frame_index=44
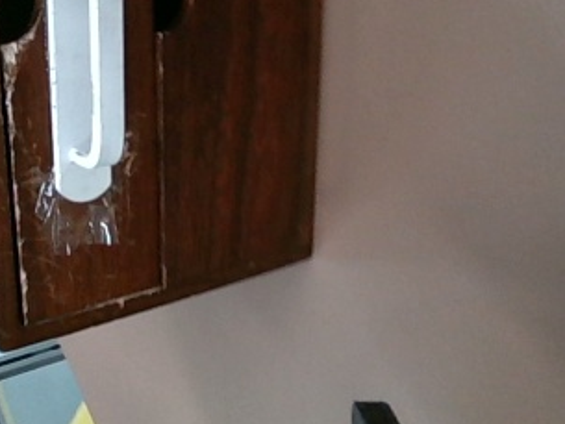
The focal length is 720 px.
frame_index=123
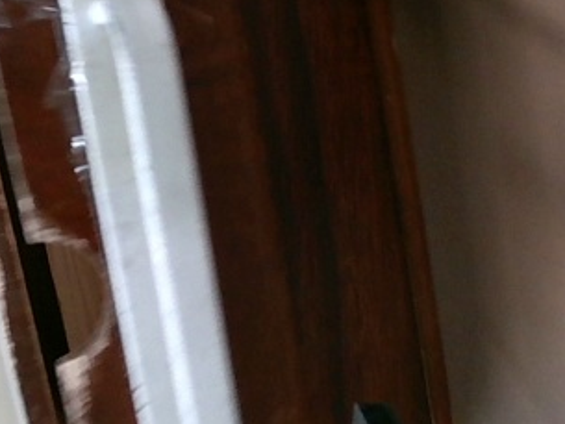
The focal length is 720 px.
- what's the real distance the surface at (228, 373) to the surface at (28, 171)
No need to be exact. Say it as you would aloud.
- four inches
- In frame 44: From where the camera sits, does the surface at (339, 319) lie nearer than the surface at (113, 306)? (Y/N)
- N
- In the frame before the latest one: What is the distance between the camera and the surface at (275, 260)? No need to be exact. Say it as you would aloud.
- nineteen inches
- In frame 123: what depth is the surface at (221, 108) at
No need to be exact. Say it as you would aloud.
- nine inches
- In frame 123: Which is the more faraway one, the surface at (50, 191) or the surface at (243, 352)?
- the surface at (243, 352)
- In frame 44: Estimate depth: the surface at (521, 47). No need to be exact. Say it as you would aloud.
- fourteen inches
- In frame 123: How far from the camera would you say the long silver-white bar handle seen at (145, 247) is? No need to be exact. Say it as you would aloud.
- nine inches
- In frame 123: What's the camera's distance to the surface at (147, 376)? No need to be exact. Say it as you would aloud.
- nine inches
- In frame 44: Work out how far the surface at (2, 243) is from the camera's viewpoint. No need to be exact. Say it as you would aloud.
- thirteen inches
